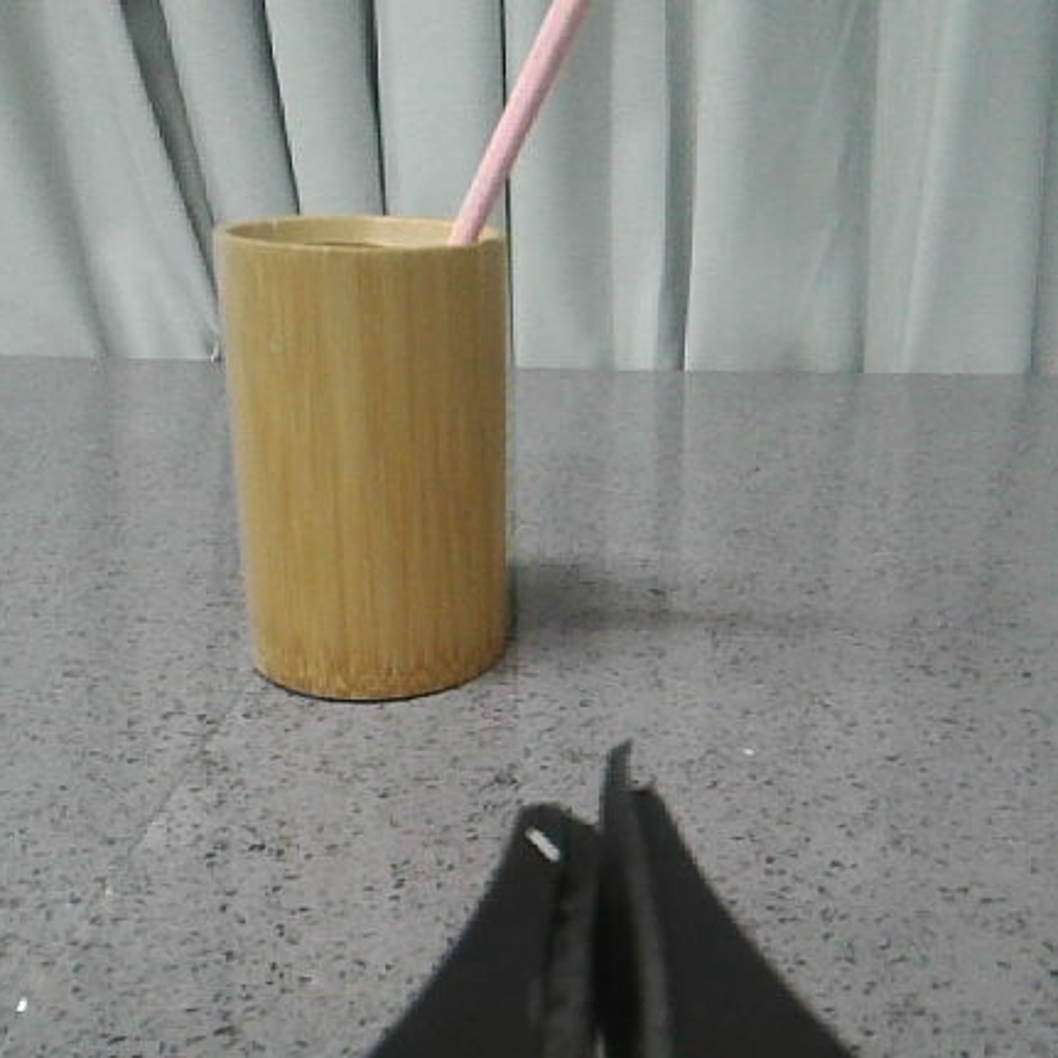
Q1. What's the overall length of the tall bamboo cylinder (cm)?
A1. 15.0 cm

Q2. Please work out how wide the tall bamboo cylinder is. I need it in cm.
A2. 7.6 cm

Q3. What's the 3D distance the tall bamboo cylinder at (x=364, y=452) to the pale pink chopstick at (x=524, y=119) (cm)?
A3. 9.7 cm

